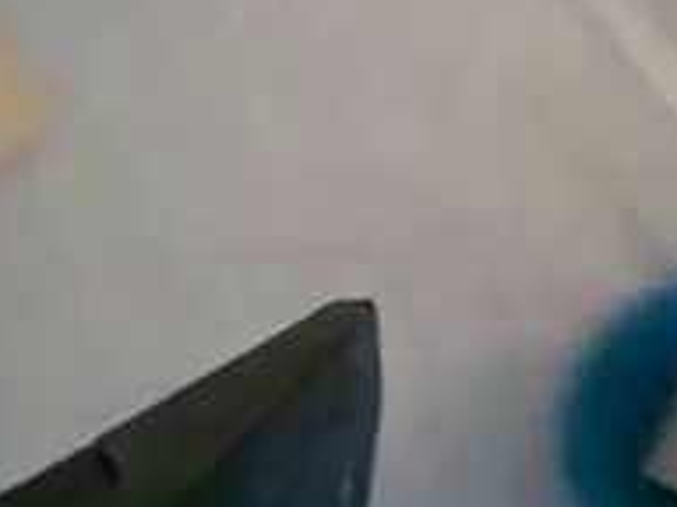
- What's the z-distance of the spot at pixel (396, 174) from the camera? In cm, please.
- 22.6cm or so.
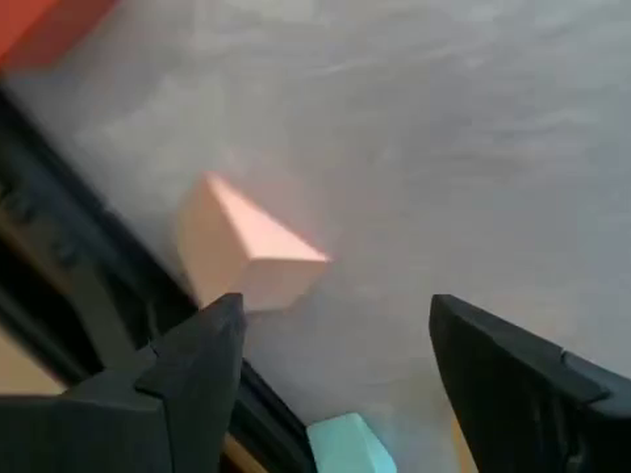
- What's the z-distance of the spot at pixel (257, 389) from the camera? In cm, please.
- 18.9cm or so.
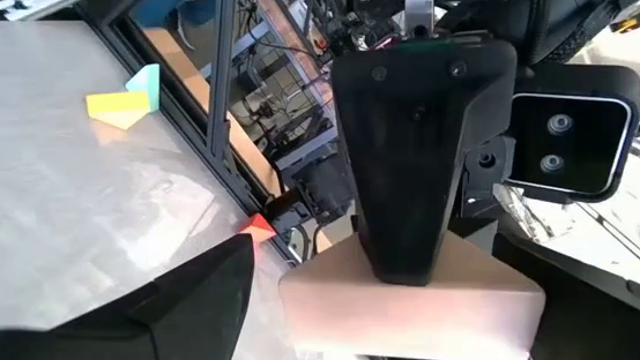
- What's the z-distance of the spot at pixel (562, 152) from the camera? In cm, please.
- 14.9cm or so.
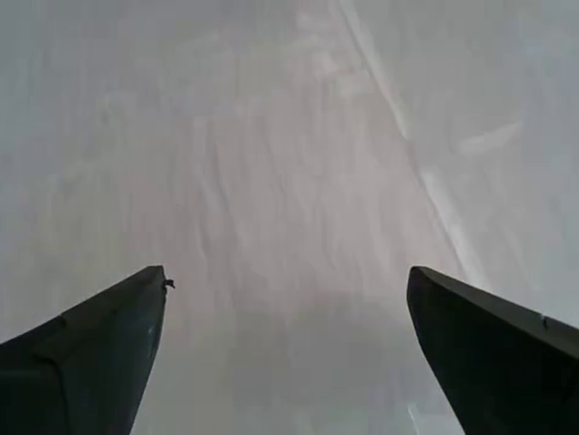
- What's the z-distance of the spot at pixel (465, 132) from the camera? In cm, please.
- 19.6cm or so.
